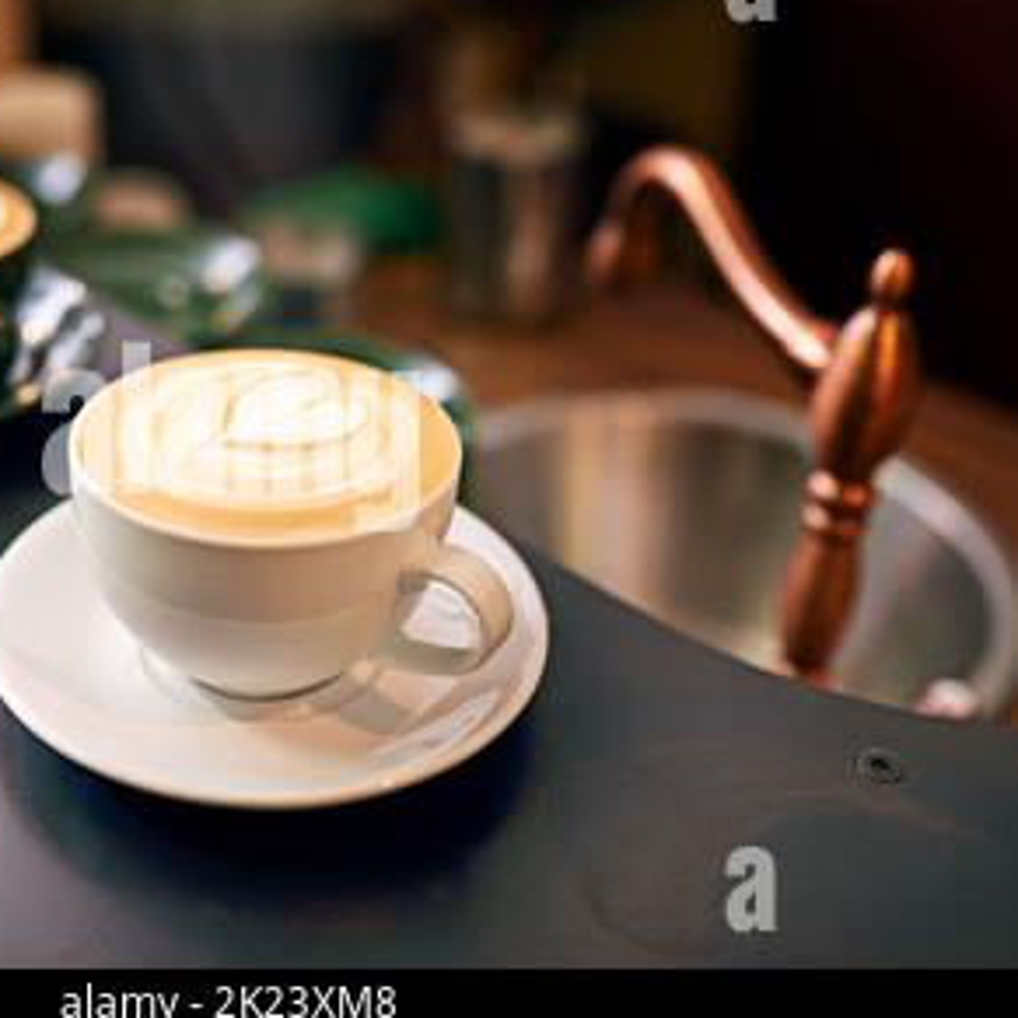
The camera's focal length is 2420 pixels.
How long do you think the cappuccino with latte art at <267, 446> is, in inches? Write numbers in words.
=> Four inches.
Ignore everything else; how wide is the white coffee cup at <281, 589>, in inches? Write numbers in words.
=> Four inches.
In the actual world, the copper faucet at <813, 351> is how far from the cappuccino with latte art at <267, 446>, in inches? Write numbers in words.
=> Ten inches.
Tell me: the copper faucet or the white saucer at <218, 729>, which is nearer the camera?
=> The white saucer.
